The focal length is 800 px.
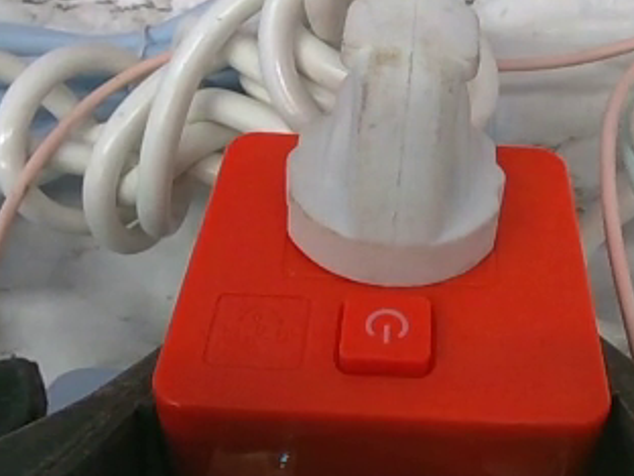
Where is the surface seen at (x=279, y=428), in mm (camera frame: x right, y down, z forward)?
(-4, 23, 100)

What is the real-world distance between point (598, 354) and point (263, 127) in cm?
9.2

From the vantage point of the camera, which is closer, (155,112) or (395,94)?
(395,94)

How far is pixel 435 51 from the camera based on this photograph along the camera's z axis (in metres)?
0.102

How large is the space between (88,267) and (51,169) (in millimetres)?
75

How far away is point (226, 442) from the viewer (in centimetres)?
10.2

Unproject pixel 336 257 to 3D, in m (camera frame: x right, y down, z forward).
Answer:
(0.003, 0.003, 0.109)

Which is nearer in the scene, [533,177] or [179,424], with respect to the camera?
[179,424]

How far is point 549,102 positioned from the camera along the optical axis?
21.7 centimetres

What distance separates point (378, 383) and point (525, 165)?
0.153 feet

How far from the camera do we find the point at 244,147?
0.130 meters

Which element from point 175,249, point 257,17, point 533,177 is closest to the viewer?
point 533,177

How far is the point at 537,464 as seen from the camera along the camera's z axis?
0.329 ft

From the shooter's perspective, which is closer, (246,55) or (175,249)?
(246,55)

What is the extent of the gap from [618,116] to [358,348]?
111 millimetres

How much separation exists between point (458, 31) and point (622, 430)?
0.185 ft

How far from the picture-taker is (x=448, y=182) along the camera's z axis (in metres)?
0.105

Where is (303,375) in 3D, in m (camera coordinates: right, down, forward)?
(-0.001, 0.017, 0.101)

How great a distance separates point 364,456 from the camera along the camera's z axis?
0.102 m

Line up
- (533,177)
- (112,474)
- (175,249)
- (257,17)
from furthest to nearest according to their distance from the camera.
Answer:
(175,249) > (257,17) > (533,177) > (112,474)

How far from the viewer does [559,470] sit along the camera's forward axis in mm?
101

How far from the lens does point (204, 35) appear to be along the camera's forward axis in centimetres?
16.4
